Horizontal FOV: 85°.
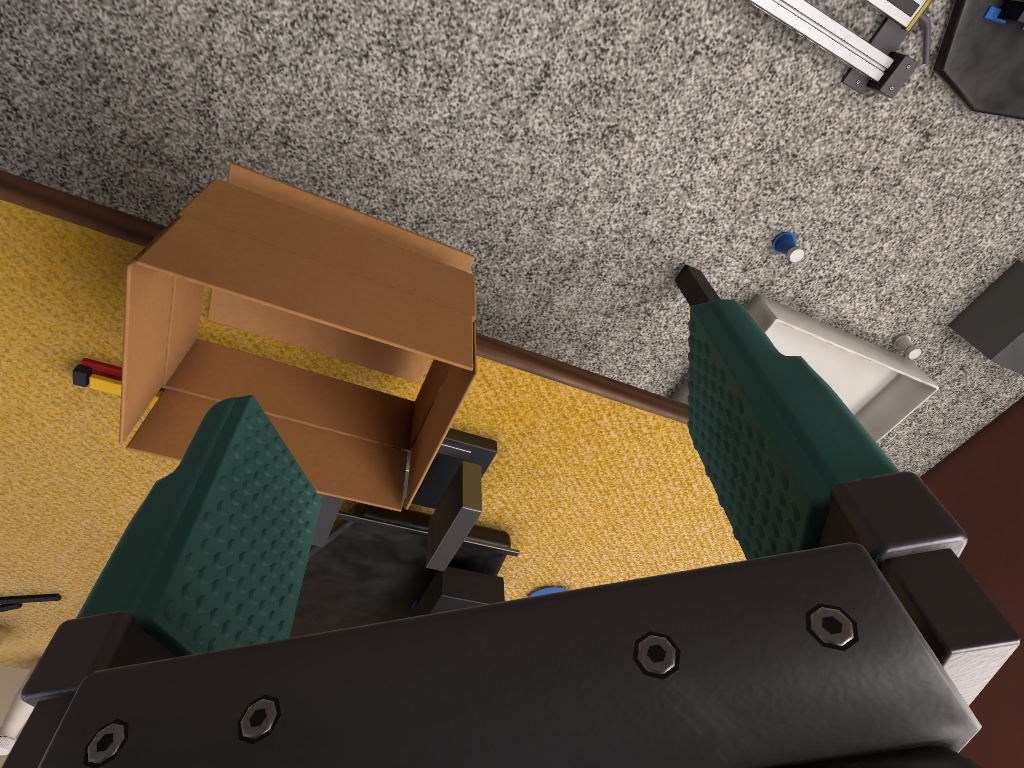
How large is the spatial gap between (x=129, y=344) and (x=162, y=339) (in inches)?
2.92

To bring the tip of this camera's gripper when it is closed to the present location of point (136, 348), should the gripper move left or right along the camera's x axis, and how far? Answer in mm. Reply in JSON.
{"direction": "left", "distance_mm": 272}

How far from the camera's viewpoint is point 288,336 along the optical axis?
2.047 feet

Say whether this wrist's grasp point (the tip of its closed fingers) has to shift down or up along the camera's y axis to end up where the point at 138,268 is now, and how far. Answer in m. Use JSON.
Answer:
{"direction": "up", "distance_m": 0.083}

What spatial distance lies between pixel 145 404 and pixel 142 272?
0.490 feet

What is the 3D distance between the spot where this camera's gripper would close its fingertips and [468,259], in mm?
470

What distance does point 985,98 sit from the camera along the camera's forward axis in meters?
1.181

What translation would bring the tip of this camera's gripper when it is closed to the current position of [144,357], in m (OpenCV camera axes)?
(-0.281, -0.028, 0.307)

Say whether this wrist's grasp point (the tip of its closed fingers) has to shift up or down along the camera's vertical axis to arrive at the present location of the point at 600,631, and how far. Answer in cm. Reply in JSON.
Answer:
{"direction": "down", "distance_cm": 2.0}

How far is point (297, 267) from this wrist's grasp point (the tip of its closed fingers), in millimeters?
349

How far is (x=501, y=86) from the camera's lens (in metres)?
1.136

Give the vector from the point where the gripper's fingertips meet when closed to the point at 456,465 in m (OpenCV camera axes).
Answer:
(-0.068, 0.102, 0.619)

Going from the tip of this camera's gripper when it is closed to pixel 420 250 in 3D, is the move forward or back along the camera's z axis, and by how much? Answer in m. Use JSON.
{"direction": "forward", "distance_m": 0.439}

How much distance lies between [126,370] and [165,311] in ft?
0.218

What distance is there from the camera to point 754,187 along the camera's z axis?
1301 millimetres

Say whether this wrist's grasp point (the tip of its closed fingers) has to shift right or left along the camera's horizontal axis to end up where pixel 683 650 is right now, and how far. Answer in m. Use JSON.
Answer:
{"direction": "right", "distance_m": 0.024}

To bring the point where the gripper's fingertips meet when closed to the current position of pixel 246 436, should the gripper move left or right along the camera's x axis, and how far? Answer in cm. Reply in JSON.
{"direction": "left", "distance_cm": 4.9}

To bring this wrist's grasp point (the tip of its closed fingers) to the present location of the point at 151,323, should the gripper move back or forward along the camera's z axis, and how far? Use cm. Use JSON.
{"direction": "forward", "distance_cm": 29.8}

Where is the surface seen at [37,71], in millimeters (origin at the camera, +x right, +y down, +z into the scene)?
(-908, -598, 1071)

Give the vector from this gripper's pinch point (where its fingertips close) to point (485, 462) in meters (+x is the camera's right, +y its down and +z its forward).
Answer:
(-0.029, 0.098, 0.619)
